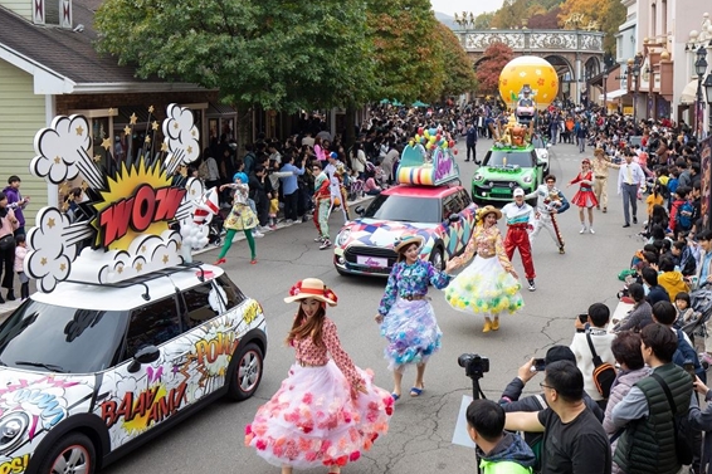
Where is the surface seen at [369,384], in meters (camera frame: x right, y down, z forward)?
(0.11, 1.26, 7.76)

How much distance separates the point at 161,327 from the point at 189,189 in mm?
1813

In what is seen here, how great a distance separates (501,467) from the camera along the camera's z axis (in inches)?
181

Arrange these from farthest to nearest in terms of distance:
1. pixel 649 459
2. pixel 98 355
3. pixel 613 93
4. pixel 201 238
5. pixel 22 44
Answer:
pixel 613 93, pixel 22 44, pixel 201 238, pixel 98 355, pixel 649 459

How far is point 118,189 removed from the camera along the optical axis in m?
8.50

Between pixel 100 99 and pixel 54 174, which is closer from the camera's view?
pixel 54 174

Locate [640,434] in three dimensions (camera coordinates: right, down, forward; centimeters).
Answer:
(177, 123, 562)

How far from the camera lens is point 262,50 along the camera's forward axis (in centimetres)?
2153

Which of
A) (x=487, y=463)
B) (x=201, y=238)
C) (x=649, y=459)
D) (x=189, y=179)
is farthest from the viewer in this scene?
(x=201, y=238)

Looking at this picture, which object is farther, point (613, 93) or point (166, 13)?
point (613, 93)

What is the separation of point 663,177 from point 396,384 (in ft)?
41.5

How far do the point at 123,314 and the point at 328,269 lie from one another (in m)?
9.19

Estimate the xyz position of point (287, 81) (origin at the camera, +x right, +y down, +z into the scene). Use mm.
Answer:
(-1700, -3869, 22584)

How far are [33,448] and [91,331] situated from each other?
1.42 meters

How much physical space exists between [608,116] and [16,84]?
44426 millimetres

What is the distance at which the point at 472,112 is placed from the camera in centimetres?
6895

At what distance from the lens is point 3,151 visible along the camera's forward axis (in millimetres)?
20428

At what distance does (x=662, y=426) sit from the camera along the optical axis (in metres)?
5.56

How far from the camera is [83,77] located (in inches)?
798

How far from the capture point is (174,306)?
8676mm

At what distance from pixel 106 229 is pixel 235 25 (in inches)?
556

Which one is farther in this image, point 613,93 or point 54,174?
point 613,93

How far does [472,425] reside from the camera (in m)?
4.78
